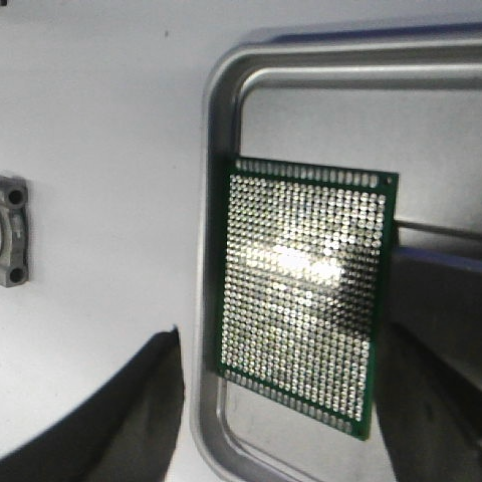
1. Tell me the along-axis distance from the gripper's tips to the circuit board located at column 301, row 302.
Something like 0.039 metres.
